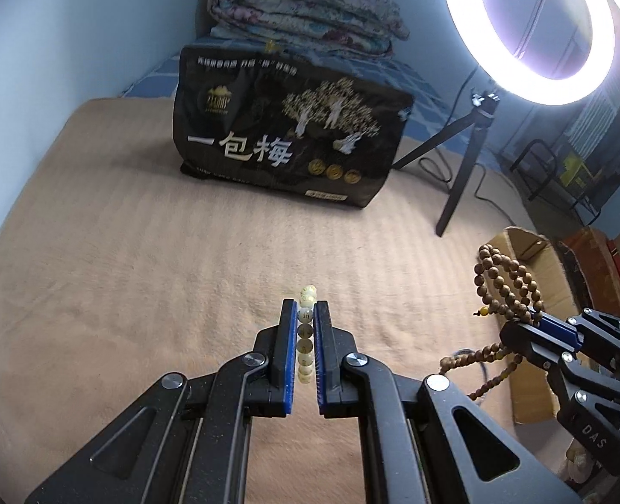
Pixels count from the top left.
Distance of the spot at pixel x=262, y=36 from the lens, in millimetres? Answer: ~687 mm
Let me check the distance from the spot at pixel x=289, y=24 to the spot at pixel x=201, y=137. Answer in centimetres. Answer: ~80.0 cm
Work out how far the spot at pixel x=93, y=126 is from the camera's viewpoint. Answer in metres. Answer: ~0.268 m
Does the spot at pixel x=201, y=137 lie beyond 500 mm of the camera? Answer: no
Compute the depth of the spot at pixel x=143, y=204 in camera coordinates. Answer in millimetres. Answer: ~235 mm
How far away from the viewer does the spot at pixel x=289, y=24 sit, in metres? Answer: ~0.661 m
